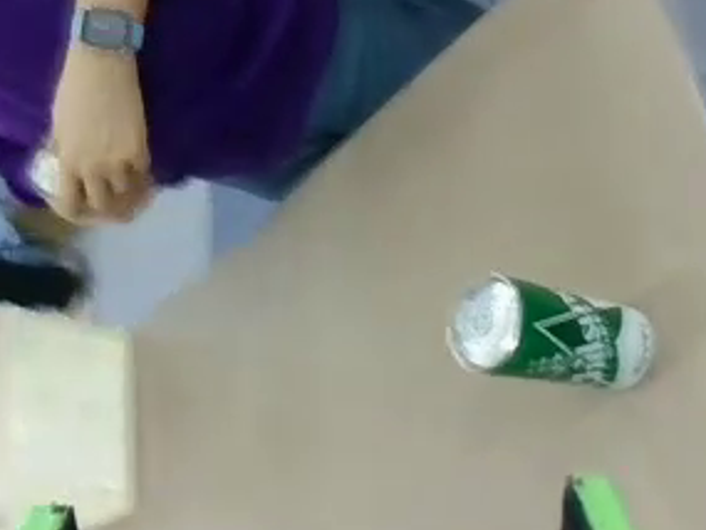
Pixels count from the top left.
<question>Report the depth difference of pixel x=117, y=305 with respect to pixel x=266, y=256. Measure in metres.</question>
<answer>2.490 m.</answer>
<question>What's the camera depth reading for pixel x=48, y=357 in metres?</question>
<answer>1.054 m.</answer>
<question>From this vantage point, how far off is pixel x=85, y=347 in metres?</question>
<answer>1.096 m.</answer>
<question>Distance of pixel x=459, y=437 from camera < 1 m?</question>
<answer>Yes.</answer>
<question>How far back from the lens is pixel x=412, y=157 in metres?</question>
<answer>0.767 m.</answer>
<question>How far away from the viewer does pixel x=665, y=159 sit in metres?</question>
<answer>0.551 m.</answer>
